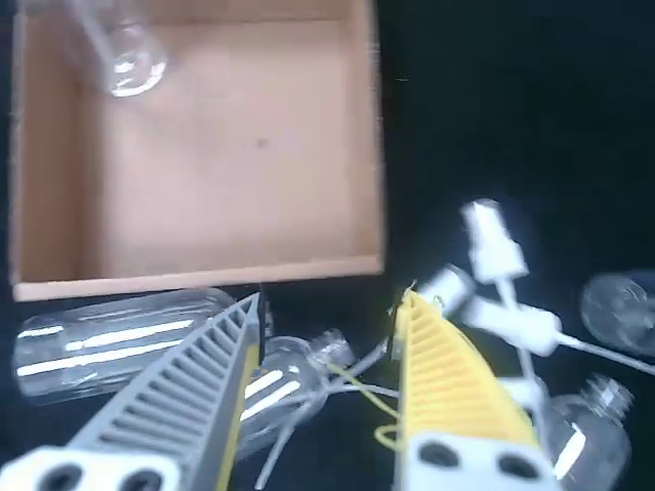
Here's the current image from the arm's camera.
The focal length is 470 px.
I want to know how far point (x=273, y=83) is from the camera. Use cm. 26.4 cm
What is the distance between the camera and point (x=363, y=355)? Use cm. 25.3 cm
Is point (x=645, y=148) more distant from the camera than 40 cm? No
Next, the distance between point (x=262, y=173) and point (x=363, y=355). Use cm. 11.4 cm
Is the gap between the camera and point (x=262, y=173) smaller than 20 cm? No
